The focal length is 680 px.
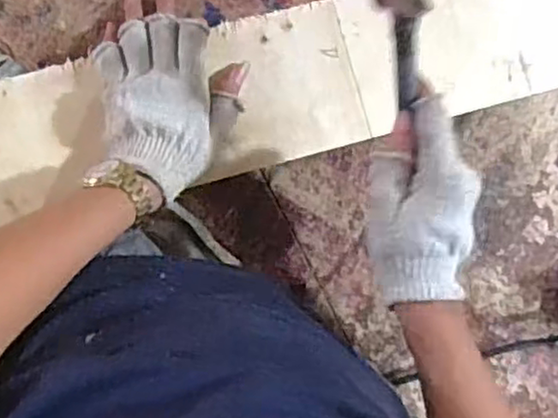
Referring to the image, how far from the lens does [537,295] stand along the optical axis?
0.641m

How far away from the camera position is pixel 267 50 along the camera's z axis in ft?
1.890

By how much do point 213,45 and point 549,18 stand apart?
297 mm

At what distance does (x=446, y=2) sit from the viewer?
583 mm

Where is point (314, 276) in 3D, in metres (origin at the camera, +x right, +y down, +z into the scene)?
(0.030, 0.057, 0.615)

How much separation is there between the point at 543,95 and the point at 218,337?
0.401m

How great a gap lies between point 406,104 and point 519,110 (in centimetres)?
20.0

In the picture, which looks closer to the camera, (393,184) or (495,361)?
(393,184)

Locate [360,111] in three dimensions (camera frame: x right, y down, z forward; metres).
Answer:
(0.069, -0.085, 0.586)

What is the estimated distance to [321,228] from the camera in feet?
2.017

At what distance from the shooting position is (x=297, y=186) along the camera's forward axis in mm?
609

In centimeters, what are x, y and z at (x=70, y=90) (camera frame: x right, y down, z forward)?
(-17.6, -10.1, 56.1)

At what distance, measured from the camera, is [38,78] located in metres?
0.556

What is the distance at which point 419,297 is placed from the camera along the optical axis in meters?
0.477

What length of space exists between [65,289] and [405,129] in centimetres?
25.4

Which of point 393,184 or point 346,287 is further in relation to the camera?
point 346,287

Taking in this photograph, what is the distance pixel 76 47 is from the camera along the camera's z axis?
1.879ft

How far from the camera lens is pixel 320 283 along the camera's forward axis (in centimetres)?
61.5

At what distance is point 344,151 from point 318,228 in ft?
0.237

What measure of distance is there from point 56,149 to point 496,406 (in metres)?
0.385
